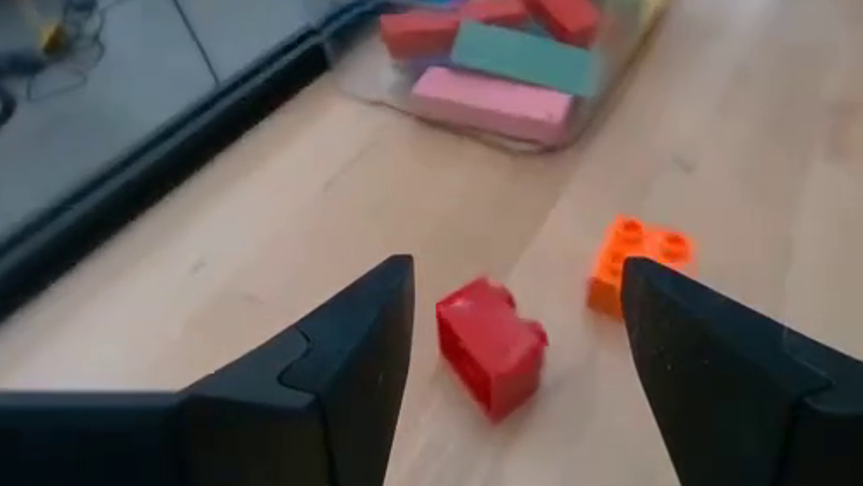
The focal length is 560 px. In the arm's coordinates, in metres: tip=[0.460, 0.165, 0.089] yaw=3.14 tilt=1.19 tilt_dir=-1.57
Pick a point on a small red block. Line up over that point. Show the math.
Small red block: at (490, 346)
Where the gripper would land: (509, 477)
Error right in the image ~ -0.005 m
Error up in the image ~ 0.025 m
Image right, in the arm's axes = (cos(yaw), sin(yaw)) = (cos(3.14), sin(3.14)) = (-1.000, 0.002)
Image up, in the arm's axes = (-sin(yaw), cos(yaw)) = (-0.002, -1.000)
Move = error right * image right + error up * image up = -0.005 * (-1.000, 0.002) + 0.025 * (-0.002, -1.000) = (0.005, -0.025) m
Goal = tip + move = (0.460, 0.165) + (0.005, -0.025) = (0.465, 0.140) m
Length of the move = sqrt(0.005**2 + (-0.025)**2) = 0.025 m
Lined up before the move (within 0.02 m)? 0.025 >= 0.02, so no
